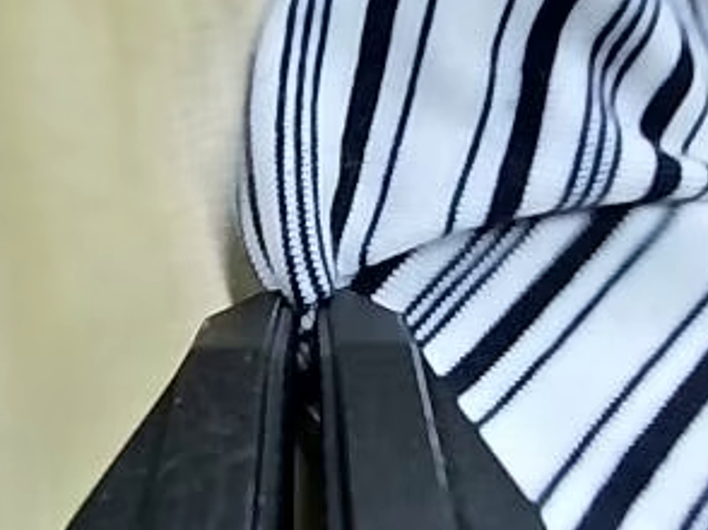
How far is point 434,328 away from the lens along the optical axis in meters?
0.096

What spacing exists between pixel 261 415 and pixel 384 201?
43mm

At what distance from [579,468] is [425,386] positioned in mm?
27

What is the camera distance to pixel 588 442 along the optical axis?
9.0 centimetres

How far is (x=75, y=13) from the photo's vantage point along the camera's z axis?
128mm

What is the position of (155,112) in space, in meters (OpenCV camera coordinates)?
(-0.032, -0.025, 0.116)

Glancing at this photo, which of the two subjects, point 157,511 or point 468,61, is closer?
point 157,511

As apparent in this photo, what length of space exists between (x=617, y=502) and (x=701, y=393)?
1.8 cm

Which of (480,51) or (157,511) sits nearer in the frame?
(157,511)

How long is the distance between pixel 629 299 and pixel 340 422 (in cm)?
4.8

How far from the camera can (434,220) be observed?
0.332 ft

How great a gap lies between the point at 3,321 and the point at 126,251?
20mm

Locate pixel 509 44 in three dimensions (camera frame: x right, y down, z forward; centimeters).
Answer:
(2.3, -3.2, 10.9)

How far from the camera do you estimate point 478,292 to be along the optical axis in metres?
0.098

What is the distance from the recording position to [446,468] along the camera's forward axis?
0.065m

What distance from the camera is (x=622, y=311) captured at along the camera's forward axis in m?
0.097

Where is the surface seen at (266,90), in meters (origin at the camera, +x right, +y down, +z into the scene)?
(-0.013, -0.027, 0.111)

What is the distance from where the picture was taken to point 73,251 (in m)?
0.106

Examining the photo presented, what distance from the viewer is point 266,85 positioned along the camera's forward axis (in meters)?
0.111

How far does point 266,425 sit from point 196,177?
0.172 feet

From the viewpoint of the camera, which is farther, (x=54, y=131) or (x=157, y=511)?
(x=54, y=131)
